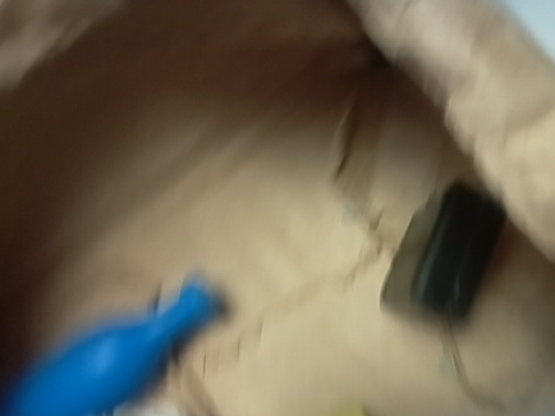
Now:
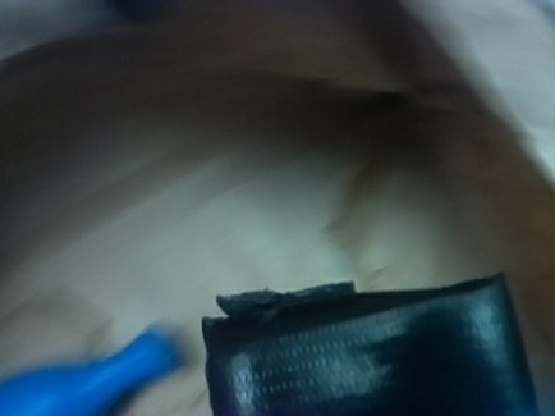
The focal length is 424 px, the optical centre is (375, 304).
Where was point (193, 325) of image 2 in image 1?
[235, 277]
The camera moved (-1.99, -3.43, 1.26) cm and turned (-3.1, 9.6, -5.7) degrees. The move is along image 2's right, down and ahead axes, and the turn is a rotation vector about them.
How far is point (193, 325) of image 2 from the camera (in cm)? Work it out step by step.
In image 1: (235, 277)
Lens distortion: small
Corrected for the turn = (235, 277) rotated by (3.1, -9.6, 5.7) degrees = (155, 232)
Disparity in y = 232 - 325 = -93 px
Pixels from centre = 232 - 304 = -72 px
Depth = (focal length * move down - pixels from centre * move ahead) / disparity = (424 * (-3.43) - (-72) * 1.26) / (-93) = (-1454.32 - (-90.72)) / (-93) = -1363.6 / (-93) = 14.7 cm
